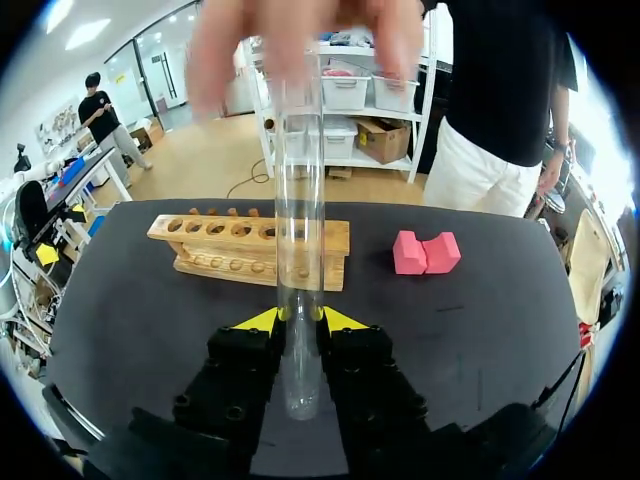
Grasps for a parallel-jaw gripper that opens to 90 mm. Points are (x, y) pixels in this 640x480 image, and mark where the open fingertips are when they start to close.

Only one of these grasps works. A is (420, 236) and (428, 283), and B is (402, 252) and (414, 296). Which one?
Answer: A

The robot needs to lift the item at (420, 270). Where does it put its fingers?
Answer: [[418, 239], [428, 279]]

